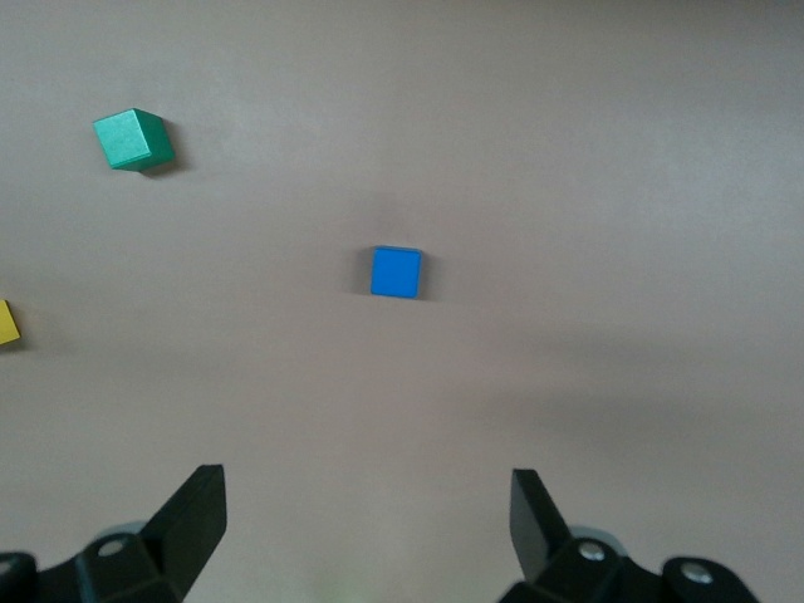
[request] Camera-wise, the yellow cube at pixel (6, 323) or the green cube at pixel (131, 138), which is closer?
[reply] the green cube
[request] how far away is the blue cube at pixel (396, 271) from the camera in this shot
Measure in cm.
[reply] 51.2 cm
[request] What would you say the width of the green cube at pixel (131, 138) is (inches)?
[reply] 2.7 in
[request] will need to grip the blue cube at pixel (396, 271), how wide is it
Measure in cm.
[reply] 5.3 cm
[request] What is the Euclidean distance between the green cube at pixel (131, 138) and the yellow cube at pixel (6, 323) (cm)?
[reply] 28.8 cm
